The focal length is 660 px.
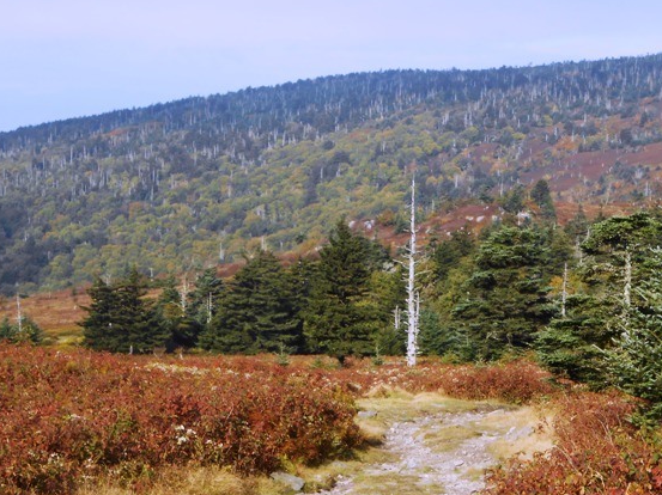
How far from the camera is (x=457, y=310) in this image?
32218mm

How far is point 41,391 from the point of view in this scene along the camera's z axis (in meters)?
12.8

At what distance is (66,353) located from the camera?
772 inches

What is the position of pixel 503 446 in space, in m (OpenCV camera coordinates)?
(3.32, 3.84, 12.65)

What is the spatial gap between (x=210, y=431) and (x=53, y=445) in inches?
93.7

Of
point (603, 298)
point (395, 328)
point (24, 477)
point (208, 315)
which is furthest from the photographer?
point (208, 315)

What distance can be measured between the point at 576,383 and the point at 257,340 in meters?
41.5

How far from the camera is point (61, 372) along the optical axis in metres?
15.9

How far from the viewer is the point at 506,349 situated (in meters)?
29.4

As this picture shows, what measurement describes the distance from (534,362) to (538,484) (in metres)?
19.1

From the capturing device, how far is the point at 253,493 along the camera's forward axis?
9.57m

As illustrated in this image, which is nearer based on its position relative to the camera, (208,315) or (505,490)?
(505,490)

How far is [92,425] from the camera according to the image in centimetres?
922

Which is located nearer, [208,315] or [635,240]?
[635,240]

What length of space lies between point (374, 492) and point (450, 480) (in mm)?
1559

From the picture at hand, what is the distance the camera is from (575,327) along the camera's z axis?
1537 cm

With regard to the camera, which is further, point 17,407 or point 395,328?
point 395,328

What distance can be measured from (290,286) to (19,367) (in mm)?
44401

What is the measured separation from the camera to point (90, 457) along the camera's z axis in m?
8.68

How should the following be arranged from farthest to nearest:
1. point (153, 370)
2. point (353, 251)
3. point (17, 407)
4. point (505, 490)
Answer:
point (353, 251), point (153, 370), point (17, 407), point (505, 490)

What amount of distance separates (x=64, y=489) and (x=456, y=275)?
5849 centimetres

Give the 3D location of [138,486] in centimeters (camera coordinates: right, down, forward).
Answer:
(-244, 303, 841)

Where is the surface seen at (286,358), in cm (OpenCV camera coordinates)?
(-235, 589, 3505)
